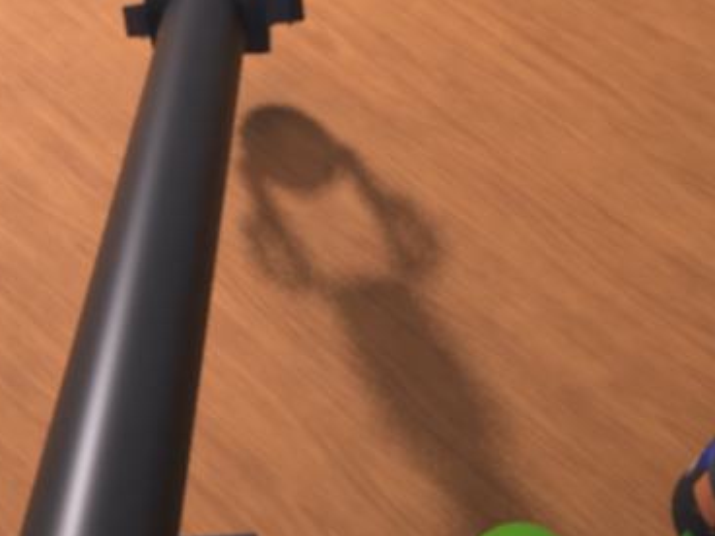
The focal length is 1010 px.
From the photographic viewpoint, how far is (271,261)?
77.9 cm

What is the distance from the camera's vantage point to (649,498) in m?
0.684

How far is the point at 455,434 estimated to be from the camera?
0.708 m

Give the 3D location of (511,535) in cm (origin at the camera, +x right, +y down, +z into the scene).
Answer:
(9.5, 16.4, 61.0)

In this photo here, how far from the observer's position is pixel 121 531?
0.902ft

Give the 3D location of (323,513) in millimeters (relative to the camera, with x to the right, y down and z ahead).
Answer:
(-23, 166, 679)

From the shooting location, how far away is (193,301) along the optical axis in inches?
14.08

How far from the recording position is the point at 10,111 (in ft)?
2.795

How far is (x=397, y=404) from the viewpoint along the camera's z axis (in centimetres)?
71.9

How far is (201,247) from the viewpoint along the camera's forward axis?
381 mm

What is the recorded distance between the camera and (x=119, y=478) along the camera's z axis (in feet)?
0.941
